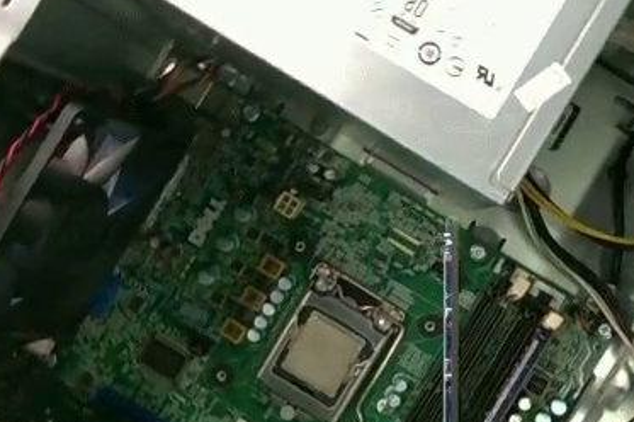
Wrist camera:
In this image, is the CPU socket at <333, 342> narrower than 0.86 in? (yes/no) no
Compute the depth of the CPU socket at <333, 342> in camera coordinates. about 12.8 in
